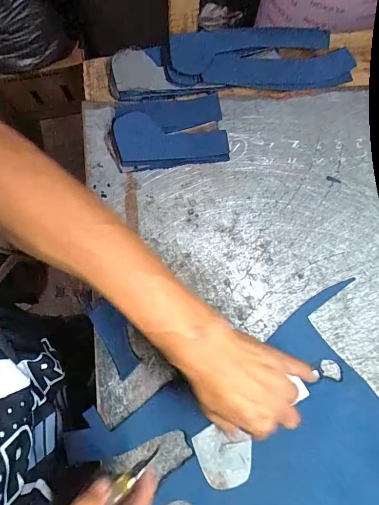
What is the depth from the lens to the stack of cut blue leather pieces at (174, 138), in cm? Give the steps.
Edge pixels: (110, 144), (225, 131)
Real span parallel to the image plane: about 15.0 cm
Apparent span = sqrt((225 - 110)^2 + (144 - 131)^2) = 116 px
Focal length: about 350 px
Depth = focal length * real span / apparent span = 350 * 15.0 / 116 = 45.3 cm
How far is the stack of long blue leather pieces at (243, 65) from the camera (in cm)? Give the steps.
Edge pixels: (164, 59), (354, 59)
Real span parallel to the image plane: about 24.5 cm
Apparent span = 354 - 164 = 190 px
Depth = focal length * real span / apparent span = 350 * 24.5 / 190 = 45.1 cm
